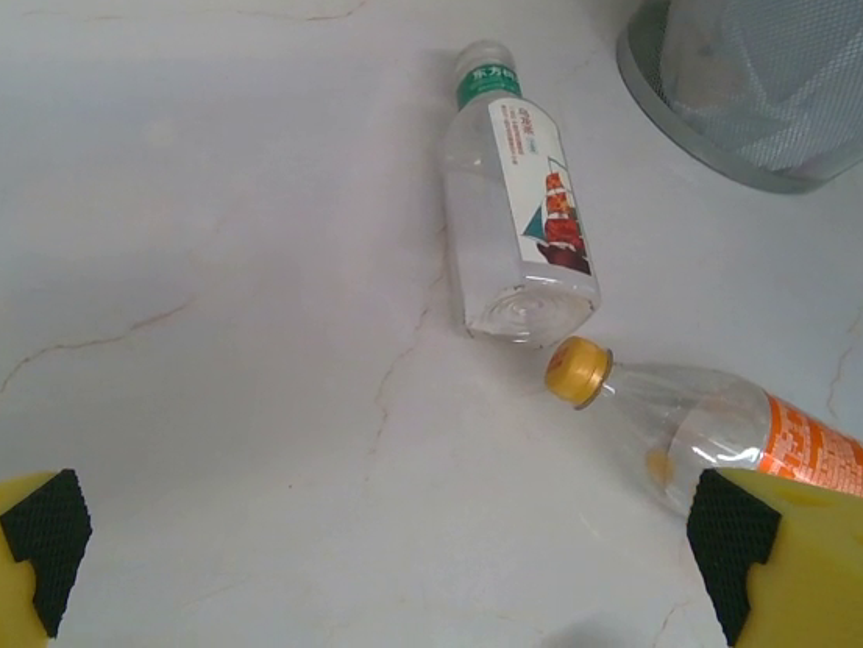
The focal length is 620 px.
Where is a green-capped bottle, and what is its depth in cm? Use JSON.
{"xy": [517, 211], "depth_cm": 29.0}
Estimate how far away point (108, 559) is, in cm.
22.6
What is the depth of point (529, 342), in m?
0.316
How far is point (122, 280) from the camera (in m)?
0.286
